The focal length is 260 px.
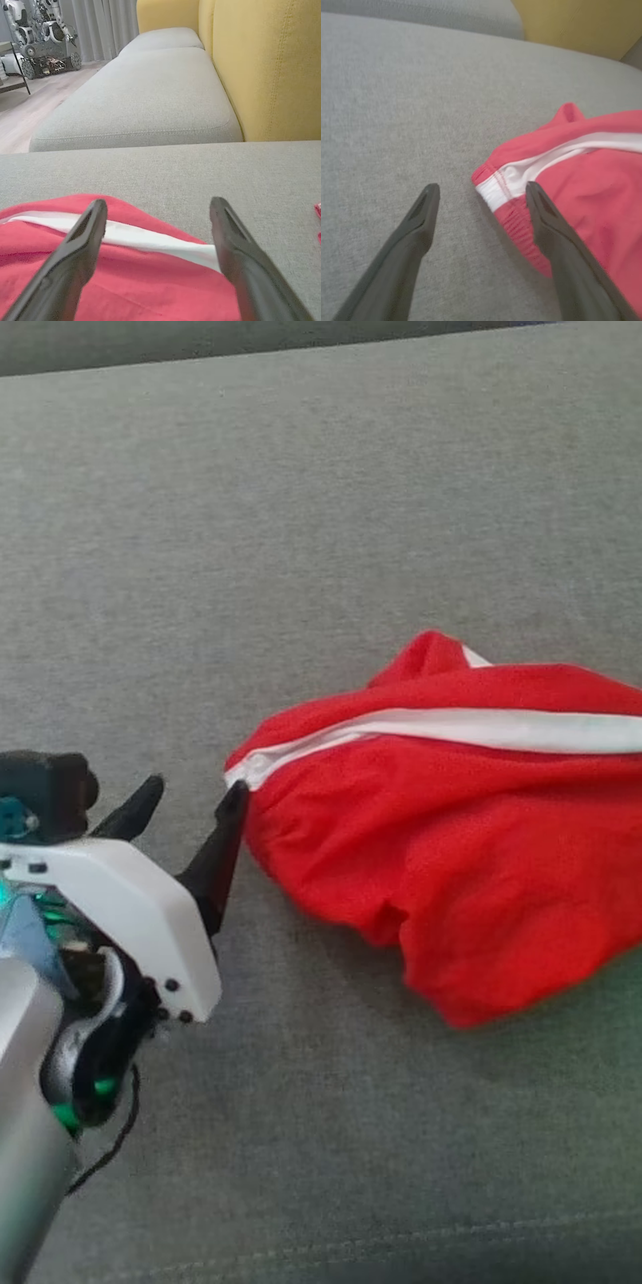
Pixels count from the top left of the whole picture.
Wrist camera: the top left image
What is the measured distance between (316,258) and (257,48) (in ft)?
1.497

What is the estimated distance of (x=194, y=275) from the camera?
195mm

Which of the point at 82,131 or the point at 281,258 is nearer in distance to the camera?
the point at 281,258

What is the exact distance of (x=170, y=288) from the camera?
188 millimetres

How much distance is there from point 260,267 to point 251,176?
0.292 meters

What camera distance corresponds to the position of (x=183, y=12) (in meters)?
2.625

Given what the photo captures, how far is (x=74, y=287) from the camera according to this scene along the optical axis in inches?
2.80

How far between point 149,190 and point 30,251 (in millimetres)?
172

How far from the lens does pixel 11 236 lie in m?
0.190

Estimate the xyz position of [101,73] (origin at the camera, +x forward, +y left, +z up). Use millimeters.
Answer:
(1180, 265, 386)

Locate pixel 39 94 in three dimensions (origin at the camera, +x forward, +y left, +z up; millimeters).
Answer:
(2466, 1156, 629)

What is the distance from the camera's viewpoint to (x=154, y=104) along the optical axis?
699mm

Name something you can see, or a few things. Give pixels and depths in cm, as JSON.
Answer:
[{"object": "yellow backrest", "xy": [315, 56], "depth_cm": 46.3}]

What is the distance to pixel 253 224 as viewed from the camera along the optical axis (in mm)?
265

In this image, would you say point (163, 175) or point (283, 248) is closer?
point (283, 248)

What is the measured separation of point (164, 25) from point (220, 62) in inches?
76.06

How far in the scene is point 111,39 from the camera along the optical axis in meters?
3.646

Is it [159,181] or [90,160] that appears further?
[90,160]
